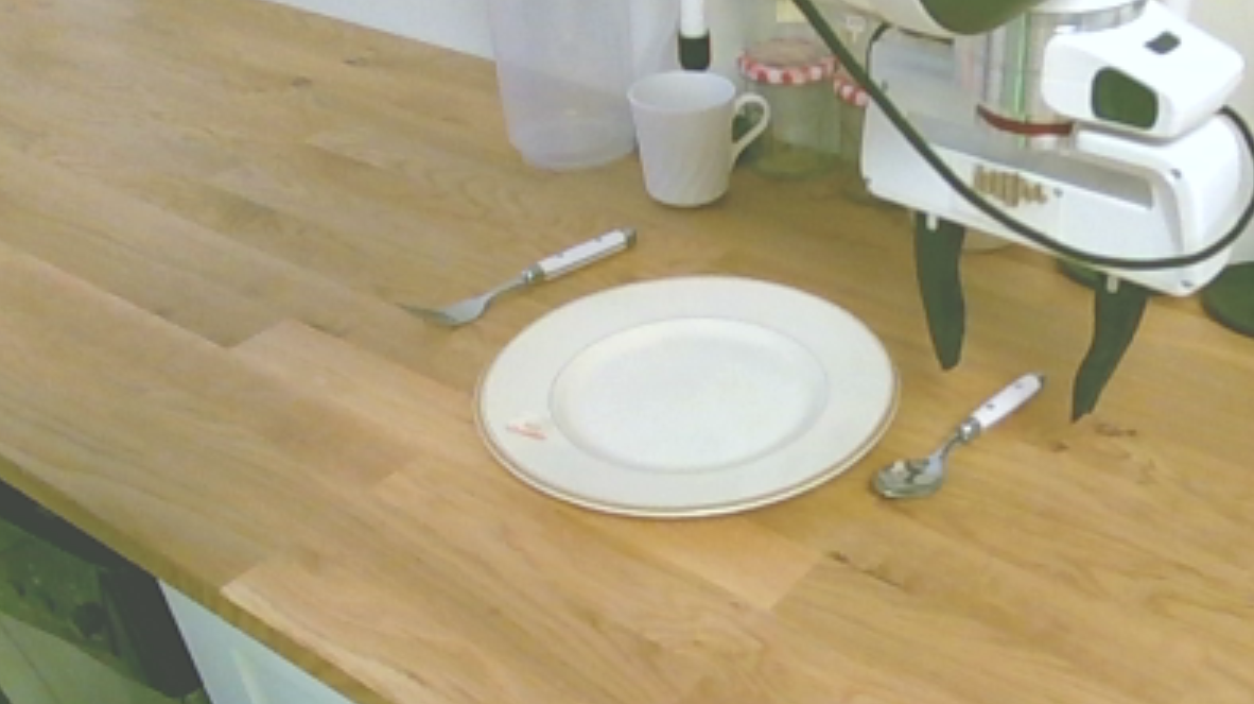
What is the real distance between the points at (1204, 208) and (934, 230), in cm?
16.1
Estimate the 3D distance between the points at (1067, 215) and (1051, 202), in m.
0.01
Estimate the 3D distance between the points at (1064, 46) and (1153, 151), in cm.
5.9
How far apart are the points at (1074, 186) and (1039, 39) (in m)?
0.08
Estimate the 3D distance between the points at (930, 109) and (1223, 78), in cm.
14.6
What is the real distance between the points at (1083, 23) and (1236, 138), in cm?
8.8
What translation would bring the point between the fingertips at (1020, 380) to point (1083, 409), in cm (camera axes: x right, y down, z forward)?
2.8, 1.8, -3.5
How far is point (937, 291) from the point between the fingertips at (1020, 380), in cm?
6.8
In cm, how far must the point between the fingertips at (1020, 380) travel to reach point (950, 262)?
7.8
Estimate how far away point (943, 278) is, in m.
0.68
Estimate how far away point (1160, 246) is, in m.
0.58
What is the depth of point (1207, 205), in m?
0.55
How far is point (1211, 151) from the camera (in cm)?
54.4
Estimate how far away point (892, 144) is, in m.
0.65
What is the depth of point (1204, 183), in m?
0.54
